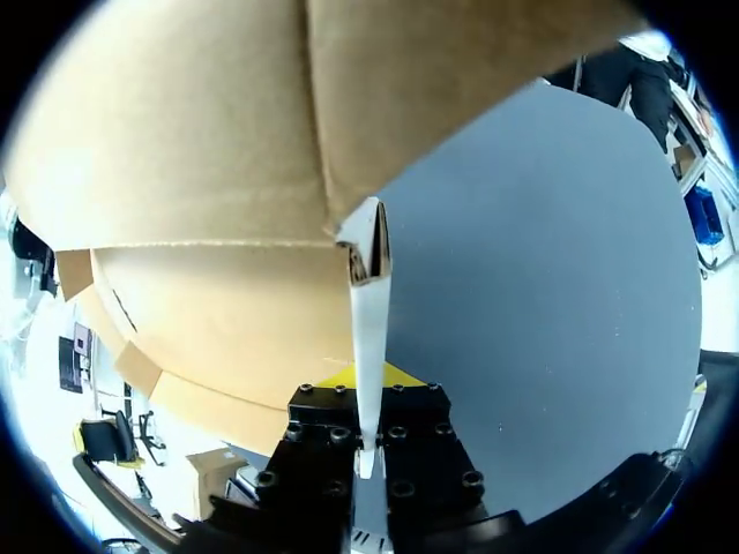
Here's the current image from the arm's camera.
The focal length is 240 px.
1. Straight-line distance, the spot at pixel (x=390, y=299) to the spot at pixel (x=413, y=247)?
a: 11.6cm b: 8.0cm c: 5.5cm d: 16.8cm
c: 5.5cm
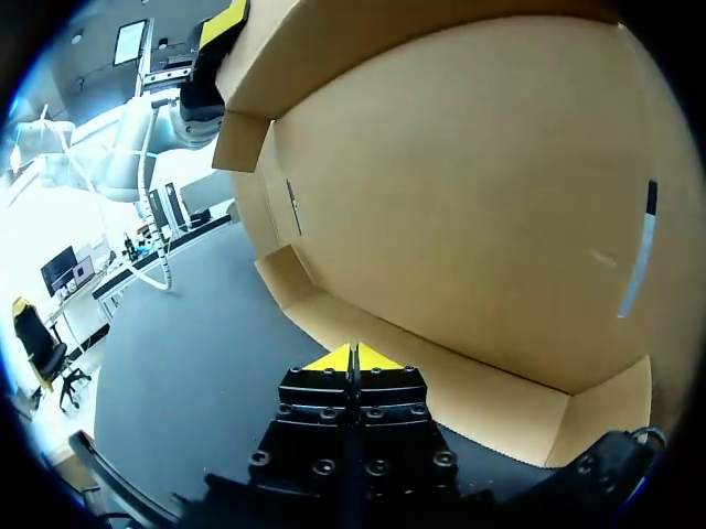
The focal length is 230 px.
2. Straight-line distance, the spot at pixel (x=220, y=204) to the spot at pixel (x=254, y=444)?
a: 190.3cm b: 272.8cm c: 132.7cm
b: 272.8cm
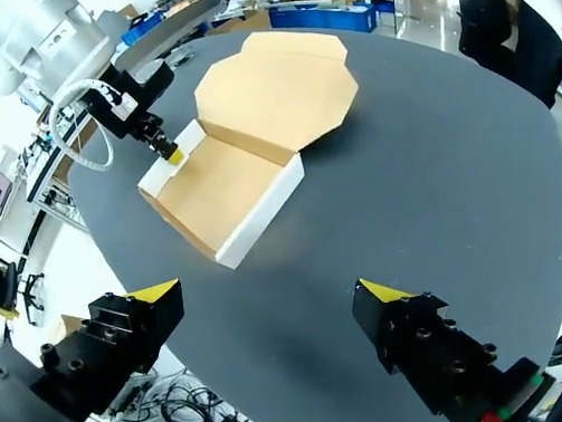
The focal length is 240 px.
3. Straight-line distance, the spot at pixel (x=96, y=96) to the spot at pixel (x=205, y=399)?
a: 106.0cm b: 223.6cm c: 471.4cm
a: 106.0cm
